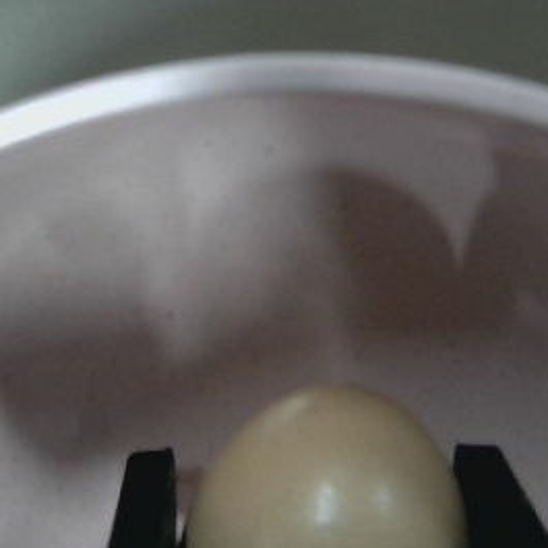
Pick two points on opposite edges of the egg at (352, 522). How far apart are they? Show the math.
Physical span ≈ 3.9 cm
Edges: (187, 522), (464, 522)
Apparent span = 464 − 187 = 277 px
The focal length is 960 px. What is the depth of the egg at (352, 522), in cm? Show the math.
Distance = focal length × physical span / apparent span = 960 × 3.9 / 277 = 13.5 cm
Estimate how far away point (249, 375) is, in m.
0.159
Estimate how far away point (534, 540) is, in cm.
12.4
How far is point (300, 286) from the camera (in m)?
0.155
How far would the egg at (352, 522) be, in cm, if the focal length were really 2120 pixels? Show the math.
Distance = focal length × physical span / apparent span = 2120 × 3.9 / 277 = 29.8 cm
